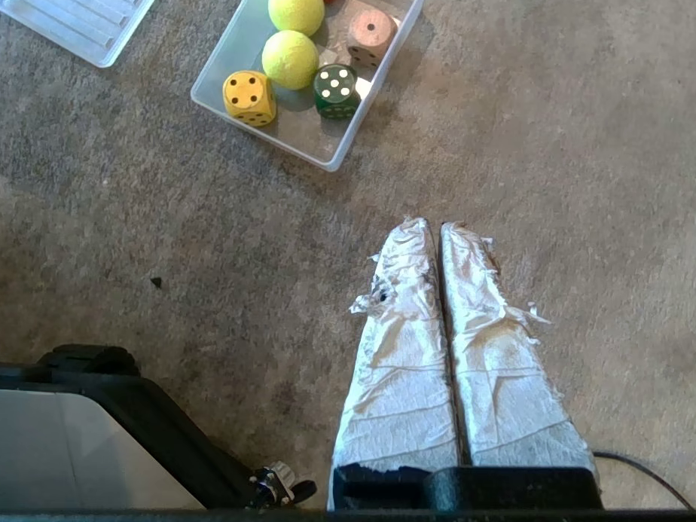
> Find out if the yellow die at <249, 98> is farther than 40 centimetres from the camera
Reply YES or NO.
YES.
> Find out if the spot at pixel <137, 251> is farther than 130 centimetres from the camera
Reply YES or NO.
NO.
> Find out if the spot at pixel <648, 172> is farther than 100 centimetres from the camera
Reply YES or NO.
NO.
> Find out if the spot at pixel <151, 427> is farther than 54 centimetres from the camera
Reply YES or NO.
NO.
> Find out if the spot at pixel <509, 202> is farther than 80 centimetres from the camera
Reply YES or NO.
NO.
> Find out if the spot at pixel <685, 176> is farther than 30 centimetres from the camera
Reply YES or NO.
YES.
